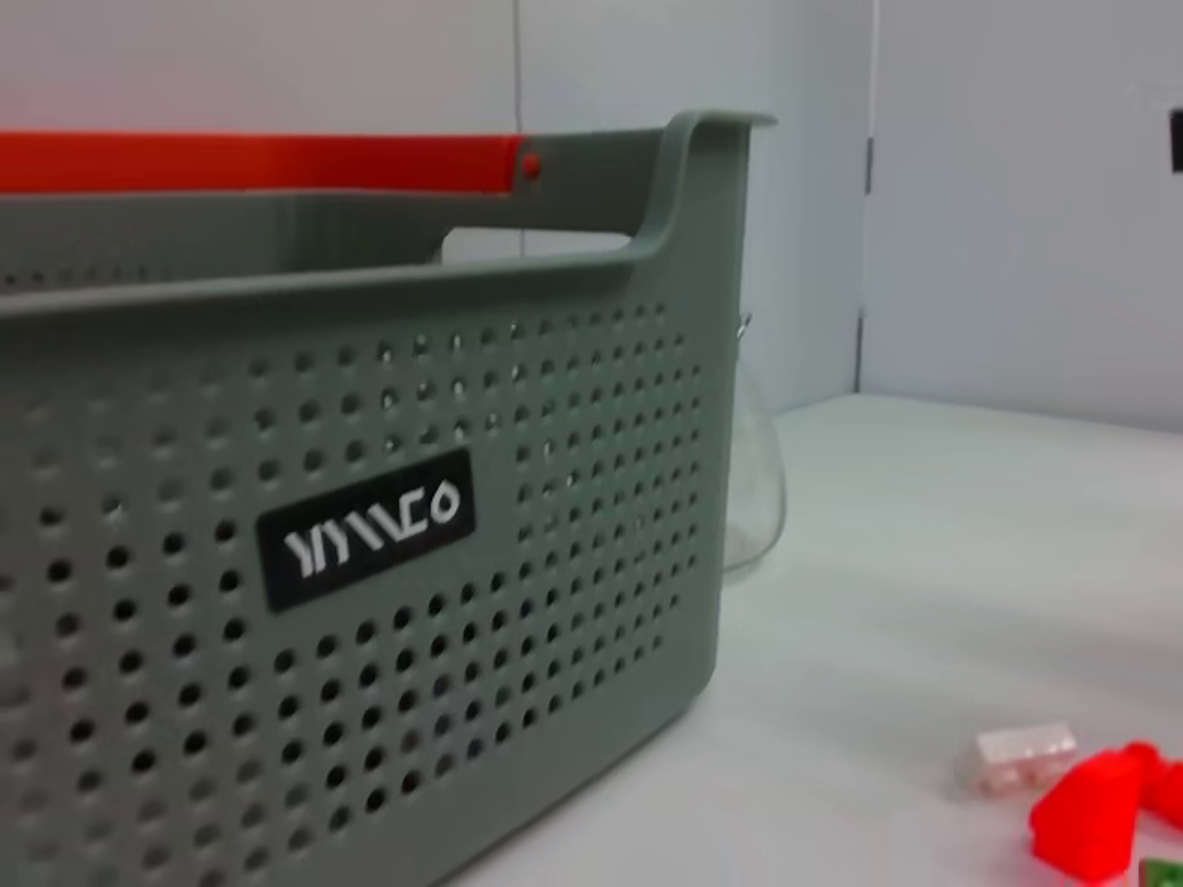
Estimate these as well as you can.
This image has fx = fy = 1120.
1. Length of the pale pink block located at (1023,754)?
0.033 meters
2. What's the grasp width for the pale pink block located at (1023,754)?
0.017 meters
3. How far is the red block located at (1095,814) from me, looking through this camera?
0.288 meters
